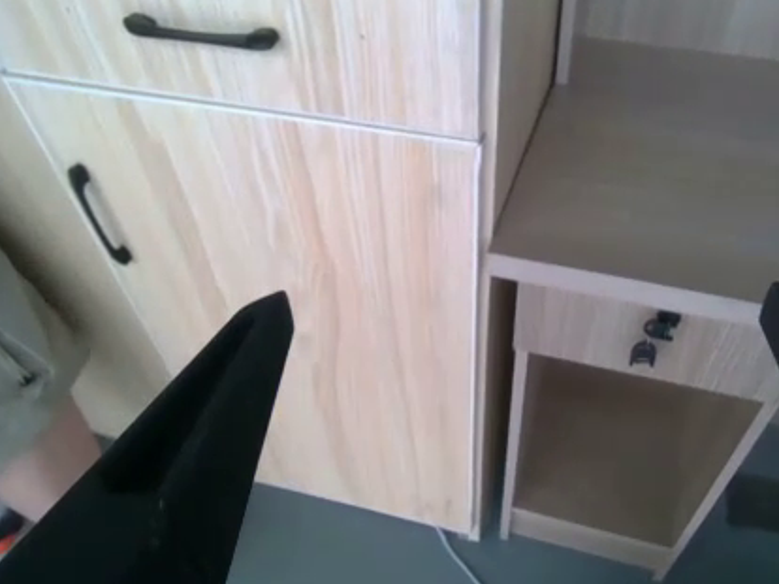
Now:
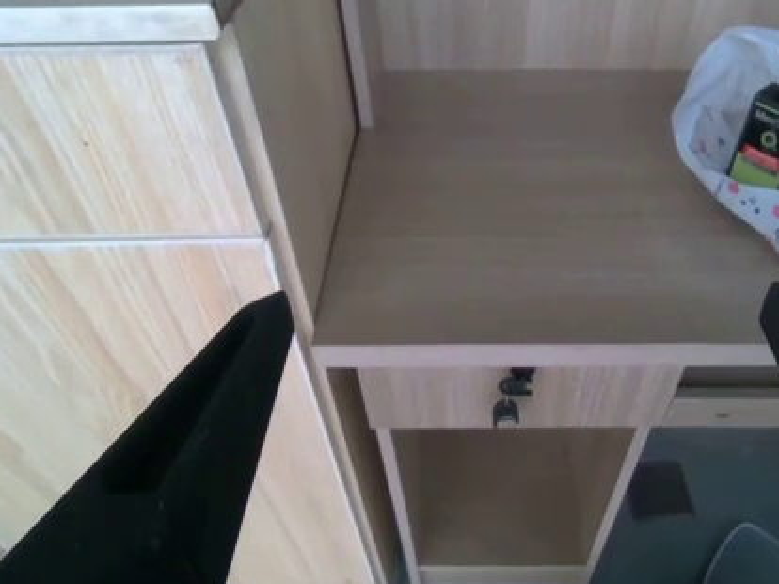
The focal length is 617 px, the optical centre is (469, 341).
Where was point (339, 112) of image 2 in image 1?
[544, 61]
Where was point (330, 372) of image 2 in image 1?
[493, 281]
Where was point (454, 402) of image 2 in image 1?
[597, 336]
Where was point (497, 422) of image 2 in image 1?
[632, 364]
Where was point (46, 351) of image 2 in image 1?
[272, 216]
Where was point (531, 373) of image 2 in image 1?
[677, 321]
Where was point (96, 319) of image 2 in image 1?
[320, 194]
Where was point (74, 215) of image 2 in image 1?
[333, 98]
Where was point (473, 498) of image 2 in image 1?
[574, 460]
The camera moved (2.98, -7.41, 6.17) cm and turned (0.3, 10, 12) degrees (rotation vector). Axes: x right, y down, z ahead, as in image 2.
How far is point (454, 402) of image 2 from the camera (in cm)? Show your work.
Match in image 1: (597, 336)
Lens distortion: small
Without the rotation = (597, 336) rotated by (-0.3, -10, -12) degrees = (485, 324)
Shift in y = 324 − 402 = -78 px
Pixels from centre = 324 − 341 = -17 px
Depth = (focal length × move down − pixels from centre × move ahead) ÷ shift = (617 × (-7.41) − (-17) × 6.17) ÷ (-78) = (-4571.97 − (-104.89)) ÷ (-78) = -4467.08 ÷ (-78) = 57.3 cm
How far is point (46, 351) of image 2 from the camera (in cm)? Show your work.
Match in image 1: (272, 216)
Lens distortion: small
Without the rotation = (272, 216) rotated by (-0.3, -10, -12) degrees = (122, 268)
Shift in y = 268 − 351 = -83 px
Pixels from centre = 268 − 341 = -73 px
Depth = (focal length × move down − pixels from centre × move ahead) ÷ shift = (617 × (-7.41) − (-73) × 6.17) ÷ (-83) = (-4571.97 − (-450.41)) ÷ (-83) = -4121.56 ÷ (-83) = 49.7 cm
